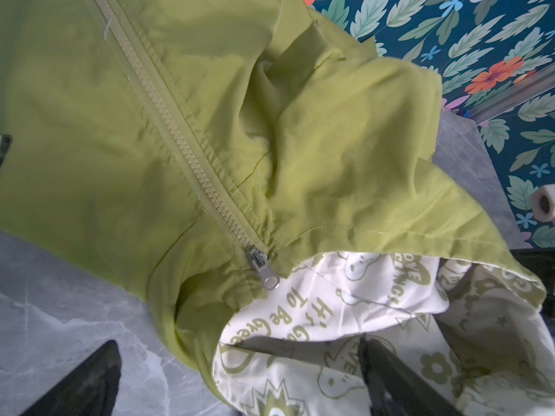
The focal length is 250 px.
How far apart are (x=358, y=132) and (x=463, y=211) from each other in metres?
0.085

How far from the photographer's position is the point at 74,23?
13.7 centimetres

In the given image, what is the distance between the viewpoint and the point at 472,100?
63.6 cm

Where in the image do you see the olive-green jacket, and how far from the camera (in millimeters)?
(135, 125), 141 millimeters

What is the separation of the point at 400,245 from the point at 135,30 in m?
0.204

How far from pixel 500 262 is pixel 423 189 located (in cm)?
6.4

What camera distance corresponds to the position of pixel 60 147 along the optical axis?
0.123 metres

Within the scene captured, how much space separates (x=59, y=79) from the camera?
0.420ft

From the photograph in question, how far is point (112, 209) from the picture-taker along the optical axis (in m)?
0.133

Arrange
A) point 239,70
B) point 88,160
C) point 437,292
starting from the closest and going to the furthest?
point 88,160, point 239,70, point 437,292

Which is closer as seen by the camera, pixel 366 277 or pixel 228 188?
pixel 228 188

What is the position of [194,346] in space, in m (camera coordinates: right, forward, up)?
(-0.052, 0.143, -0.080)

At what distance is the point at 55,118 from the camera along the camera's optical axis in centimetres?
12.4

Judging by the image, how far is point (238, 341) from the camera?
155 millimetres

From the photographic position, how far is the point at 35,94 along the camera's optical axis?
0.122 meters

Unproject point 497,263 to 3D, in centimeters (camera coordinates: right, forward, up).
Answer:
(13.0, 16.5, -3.1)

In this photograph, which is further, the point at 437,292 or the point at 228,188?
the point at 437,292

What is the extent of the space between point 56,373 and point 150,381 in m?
0.058
